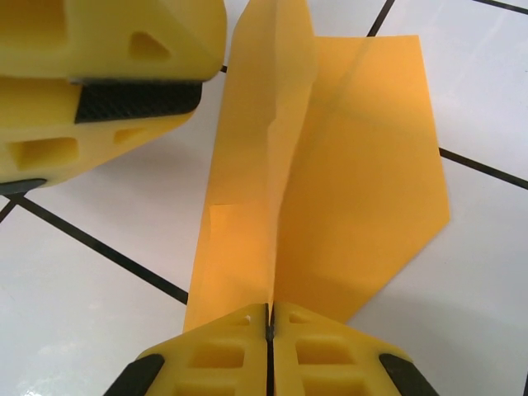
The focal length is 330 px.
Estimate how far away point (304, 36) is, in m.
0.166
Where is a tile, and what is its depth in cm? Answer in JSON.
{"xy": [454, 308], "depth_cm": 11.2}
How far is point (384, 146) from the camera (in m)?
0.138
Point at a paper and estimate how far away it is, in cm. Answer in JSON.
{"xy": [327, 194], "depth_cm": 13.1}
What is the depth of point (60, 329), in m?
0.116
